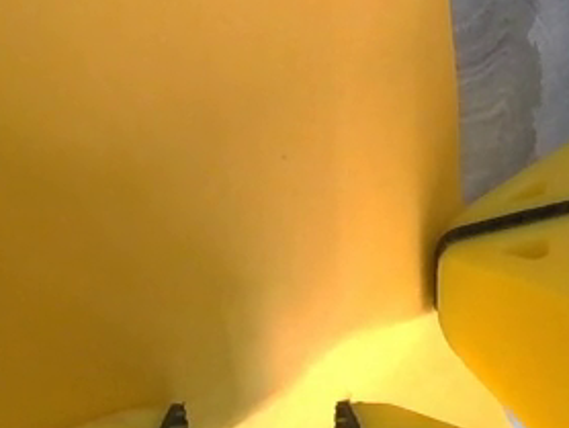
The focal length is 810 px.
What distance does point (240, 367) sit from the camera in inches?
3.90

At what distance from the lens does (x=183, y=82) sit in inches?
3.18

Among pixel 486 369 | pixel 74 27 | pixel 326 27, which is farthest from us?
pixel 486 369

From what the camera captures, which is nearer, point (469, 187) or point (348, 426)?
point (348, 426)

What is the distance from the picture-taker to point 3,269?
0.243 feet

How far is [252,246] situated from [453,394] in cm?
5.4

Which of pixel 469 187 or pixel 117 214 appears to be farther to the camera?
pixel 469 187

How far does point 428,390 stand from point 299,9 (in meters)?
0.066

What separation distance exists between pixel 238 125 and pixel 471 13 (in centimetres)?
4.1

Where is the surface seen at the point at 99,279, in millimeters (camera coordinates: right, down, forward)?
(-19, 7, 82)

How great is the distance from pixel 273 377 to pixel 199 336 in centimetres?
1.5

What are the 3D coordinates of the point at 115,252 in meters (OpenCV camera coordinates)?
(-0.017, 0.004, 0.082)

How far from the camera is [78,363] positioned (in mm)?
83

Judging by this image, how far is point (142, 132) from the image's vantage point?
79 millimetres

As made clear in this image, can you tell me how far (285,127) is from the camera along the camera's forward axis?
0.092 m

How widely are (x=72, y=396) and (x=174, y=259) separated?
0.058 ft

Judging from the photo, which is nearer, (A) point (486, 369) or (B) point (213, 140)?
(B) point (213, 140)

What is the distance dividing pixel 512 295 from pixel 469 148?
0.97 inches

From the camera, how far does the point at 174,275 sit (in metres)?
0.088

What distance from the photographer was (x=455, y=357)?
0.129 meters

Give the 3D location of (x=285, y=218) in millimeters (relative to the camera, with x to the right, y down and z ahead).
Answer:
(0, 0, 97)

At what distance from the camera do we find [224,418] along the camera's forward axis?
0.101 m

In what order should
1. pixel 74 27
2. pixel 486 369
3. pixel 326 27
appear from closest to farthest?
pixel 74 27, pixel 326 27, pixel 486 369
